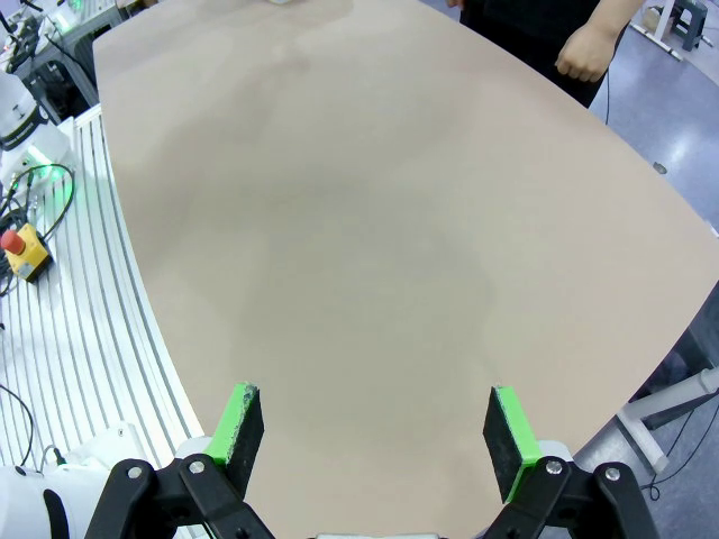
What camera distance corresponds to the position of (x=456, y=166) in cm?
43.4

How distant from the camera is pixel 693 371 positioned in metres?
0.79

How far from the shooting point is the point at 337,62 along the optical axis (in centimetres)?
54.4

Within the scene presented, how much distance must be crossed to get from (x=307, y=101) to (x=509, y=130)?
0.27 m

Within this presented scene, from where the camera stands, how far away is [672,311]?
0.34 m

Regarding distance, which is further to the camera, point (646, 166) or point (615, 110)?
point (615, 110)

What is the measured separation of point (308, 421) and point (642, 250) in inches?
15.17

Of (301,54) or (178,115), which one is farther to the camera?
(301,54)

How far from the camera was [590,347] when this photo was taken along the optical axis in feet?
1.09

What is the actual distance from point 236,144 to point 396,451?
0.40 m

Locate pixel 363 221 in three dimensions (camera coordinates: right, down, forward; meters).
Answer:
(0.002, -0.057, 0.409)

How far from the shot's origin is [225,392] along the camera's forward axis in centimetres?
34.1

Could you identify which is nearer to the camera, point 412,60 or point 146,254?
point 146,254

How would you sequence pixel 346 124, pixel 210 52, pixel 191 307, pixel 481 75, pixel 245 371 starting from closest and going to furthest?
pixel 245 371, pixel 191 307, pixel 346 124, pixel 481 75, pixel 210 52

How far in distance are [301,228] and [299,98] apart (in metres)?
0.22

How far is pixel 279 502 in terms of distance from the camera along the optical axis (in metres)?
0.29

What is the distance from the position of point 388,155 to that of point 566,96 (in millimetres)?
289

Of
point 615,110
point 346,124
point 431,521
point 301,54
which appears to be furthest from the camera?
point 615,110

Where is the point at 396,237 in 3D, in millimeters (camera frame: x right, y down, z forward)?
(34, -40, 398)

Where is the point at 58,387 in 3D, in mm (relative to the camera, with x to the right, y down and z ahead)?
(-478, 174, 500)

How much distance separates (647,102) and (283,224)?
7.771 ft

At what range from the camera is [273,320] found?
0.37 metres

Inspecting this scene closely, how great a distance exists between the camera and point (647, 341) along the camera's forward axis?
326 millimetres
